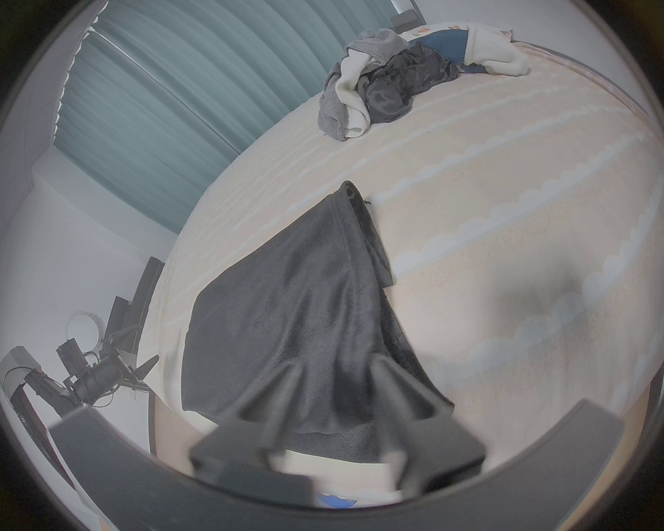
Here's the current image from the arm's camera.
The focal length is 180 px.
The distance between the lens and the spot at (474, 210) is 11.0 centimeters.
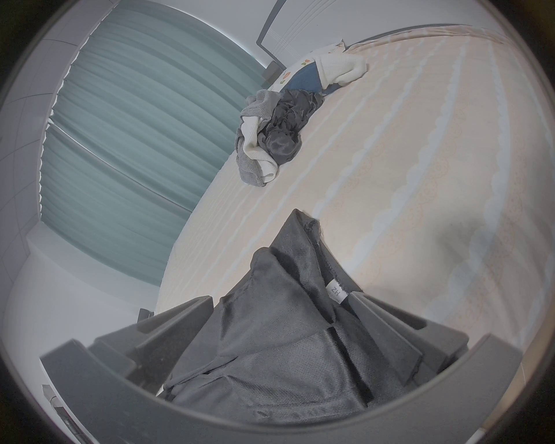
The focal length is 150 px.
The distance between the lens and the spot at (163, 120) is 103.8 centimeters.
